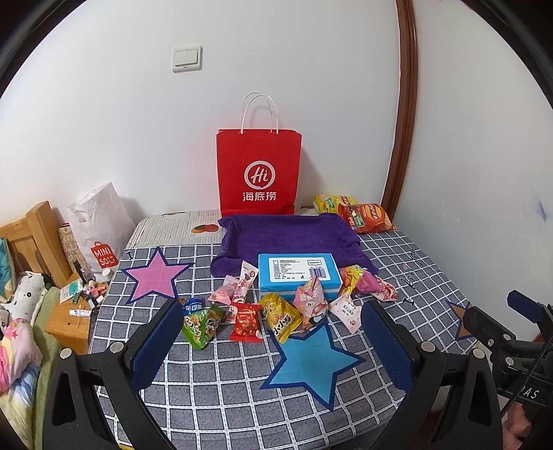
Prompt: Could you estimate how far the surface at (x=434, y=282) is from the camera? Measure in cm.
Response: 44.8 centimeters.

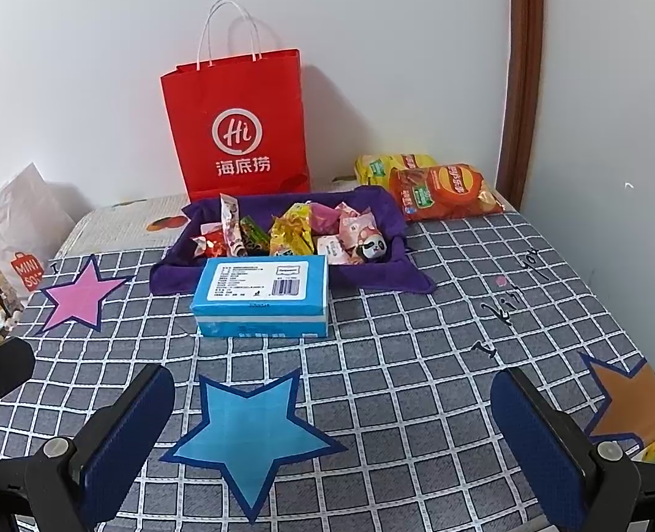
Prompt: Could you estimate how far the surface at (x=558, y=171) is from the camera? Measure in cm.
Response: 65.7 centimeters.

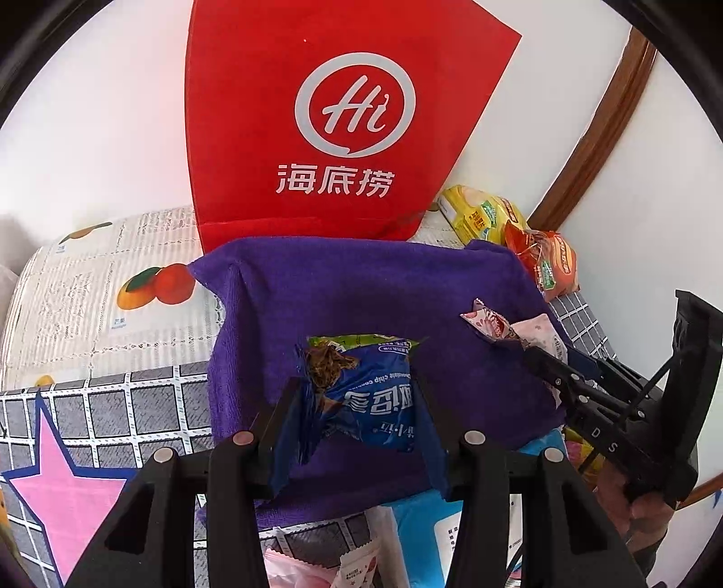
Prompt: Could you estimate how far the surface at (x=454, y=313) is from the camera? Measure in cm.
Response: 27.4 centimeters.

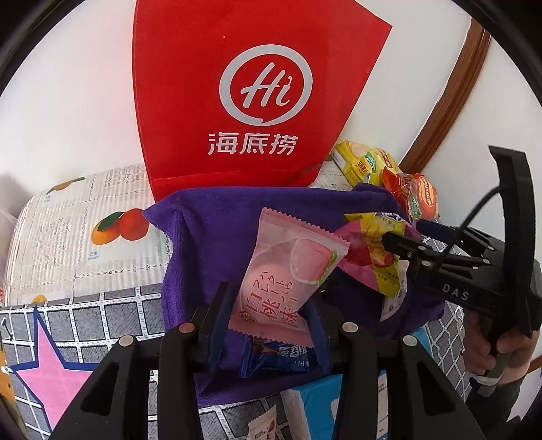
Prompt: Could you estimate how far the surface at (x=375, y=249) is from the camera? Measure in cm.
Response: 18.5 centimeters.

